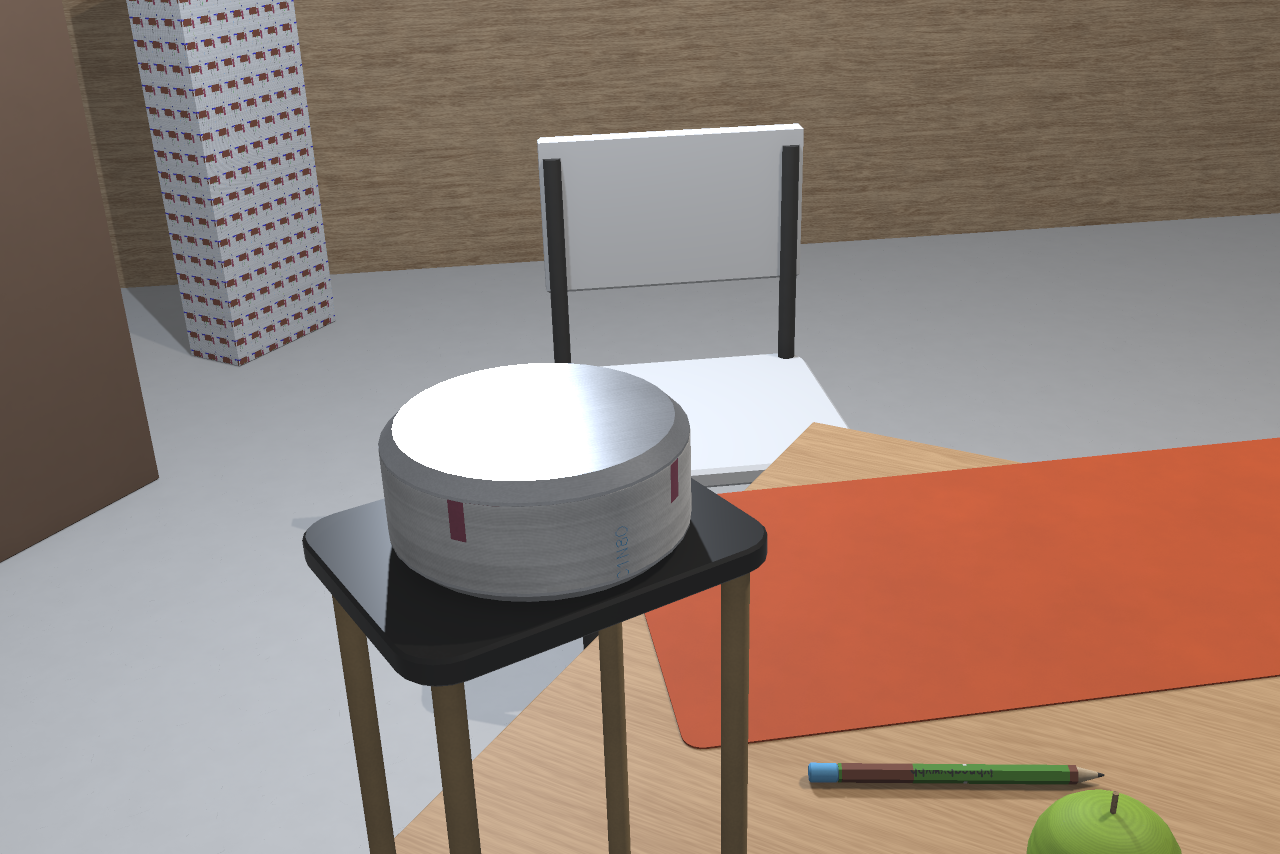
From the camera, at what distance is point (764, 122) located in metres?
4.149

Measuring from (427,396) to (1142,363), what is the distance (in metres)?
3.258

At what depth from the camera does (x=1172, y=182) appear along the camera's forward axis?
4.417 meters

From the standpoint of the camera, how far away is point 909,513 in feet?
2.969

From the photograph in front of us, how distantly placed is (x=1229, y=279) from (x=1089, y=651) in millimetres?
3538

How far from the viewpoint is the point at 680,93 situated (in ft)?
13.372

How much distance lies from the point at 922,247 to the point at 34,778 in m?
3.147

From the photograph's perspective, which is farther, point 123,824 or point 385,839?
point 123,824

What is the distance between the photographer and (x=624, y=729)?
46.3 cm

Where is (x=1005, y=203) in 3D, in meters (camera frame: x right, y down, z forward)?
(1.225, -0.749, 4.370)

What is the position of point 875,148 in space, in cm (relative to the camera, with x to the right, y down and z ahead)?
(76.5, -90.4, 423.2)

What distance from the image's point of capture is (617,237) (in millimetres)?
2092

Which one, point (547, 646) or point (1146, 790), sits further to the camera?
point (1146, 790)

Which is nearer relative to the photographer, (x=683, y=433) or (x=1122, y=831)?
(x=683, y=433)

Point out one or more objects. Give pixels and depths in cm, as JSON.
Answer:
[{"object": "can", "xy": [536, 480], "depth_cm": 32.1}]

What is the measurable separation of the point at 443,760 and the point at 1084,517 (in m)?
0.665

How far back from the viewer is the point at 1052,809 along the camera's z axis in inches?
22.21

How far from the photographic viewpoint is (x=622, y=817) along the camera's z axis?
1.569 feet
